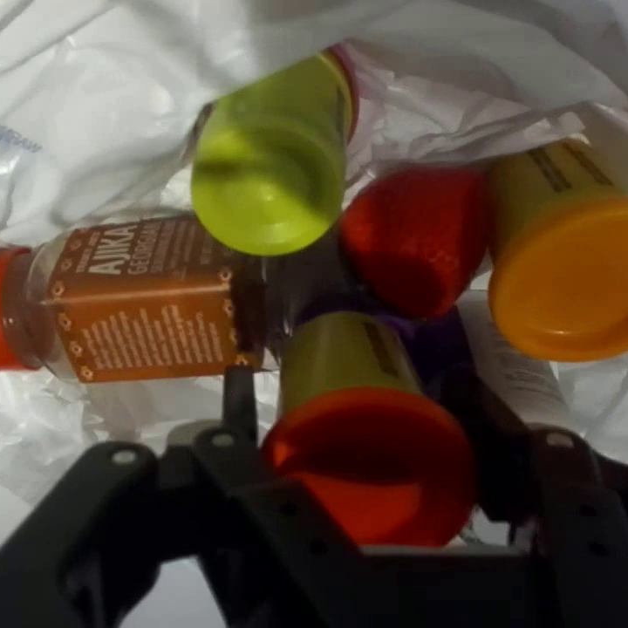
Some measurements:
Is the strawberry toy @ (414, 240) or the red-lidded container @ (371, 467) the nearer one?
It looks like the red-lidded container is nearer.
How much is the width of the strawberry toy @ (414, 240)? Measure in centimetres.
Around 4.1 centimetres, I'd say.
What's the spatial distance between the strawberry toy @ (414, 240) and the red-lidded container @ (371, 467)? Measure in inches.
About 2.7 inches, straight-line.
